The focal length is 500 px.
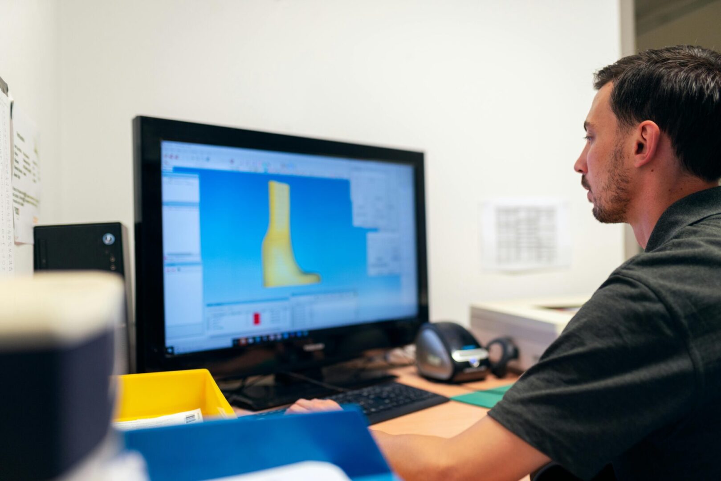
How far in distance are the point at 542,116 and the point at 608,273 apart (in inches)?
23.6

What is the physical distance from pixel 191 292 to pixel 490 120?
110cm

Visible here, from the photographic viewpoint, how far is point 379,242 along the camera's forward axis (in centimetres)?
120

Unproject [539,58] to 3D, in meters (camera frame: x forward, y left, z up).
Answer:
(1.67, -0.60, 0.61)

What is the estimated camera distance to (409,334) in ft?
4.06

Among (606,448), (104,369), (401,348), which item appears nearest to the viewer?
(104,369)

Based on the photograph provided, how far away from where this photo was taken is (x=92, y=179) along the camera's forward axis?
1092mm

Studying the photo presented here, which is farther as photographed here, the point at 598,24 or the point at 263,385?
the point at 598,24

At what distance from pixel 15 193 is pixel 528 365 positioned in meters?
1.08

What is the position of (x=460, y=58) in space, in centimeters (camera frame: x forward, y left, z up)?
(155, -31, 56)

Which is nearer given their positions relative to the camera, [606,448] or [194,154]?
[606,448]

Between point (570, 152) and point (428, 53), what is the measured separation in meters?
0.62

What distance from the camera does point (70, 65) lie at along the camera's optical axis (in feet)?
3.51

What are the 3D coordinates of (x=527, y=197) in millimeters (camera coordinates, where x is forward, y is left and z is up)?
(1651, -550, 140)

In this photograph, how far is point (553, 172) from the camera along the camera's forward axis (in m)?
1.70

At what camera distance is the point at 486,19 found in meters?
1.58

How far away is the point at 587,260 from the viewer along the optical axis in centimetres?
175

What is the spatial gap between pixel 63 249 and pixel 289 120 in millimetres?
657

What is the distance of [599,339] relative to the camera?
1.88 feet

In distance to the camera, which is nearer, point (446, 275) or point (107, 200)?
point (107, 200)

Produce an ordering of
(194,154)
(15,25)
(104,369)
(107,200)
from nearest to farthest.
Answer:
1. (104,369)
2. (15,25)
3. (194,154)
4. (107,200)

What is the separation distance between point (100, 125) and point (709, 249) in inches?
44.5

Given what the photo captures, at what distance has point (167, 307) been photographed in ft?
2.89
